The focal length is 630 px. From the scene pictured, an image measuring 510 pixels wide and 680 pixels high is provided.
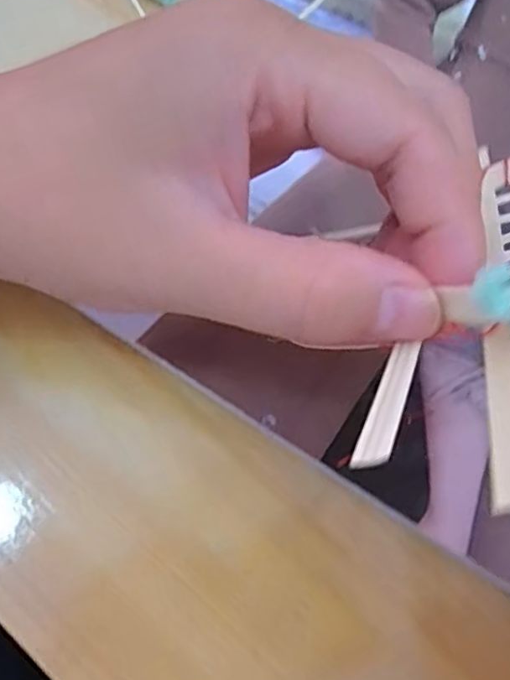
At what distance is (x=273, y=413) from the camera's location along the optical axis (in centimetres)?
20.5

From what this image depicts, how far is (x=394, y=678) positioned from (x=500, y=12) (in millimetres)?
253

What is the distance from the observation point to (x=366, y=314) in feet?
0.41

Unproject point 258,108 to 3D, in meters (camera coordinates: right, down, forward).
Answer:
(0.001, -0.045, 0.125)

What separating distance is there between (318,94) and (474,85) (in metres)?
0.15

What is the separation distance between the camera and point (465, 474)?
0.646ft

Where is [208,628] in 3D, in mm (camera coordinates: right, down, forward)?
(-14, 90, 195)

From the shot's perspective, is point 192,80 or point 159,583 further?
point 159,583

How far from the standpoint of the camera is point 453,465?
198mm

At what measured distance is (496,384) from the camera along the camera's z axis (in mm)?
209

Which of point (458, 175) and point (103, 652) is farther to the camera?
point (103, 652)

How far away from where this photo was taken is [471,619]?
18.8 centimetres

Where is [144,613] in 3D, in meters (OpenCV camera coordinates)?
(-0.034, 0.085, 0.196)

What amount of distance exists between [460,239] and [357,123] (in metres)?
0.03

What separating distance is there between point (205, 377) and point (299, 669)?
96 millimetres

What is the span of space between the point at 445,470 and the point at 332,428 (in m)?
0.04

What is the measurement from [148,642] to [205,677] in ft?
0.07

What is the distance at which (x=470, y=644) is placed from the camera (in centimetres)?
18.6

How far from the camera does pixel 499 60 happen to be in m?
0.25

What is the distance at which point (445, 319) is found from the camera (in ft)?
0.42

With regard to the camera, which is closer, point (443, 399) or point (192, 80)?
point (192, 80)
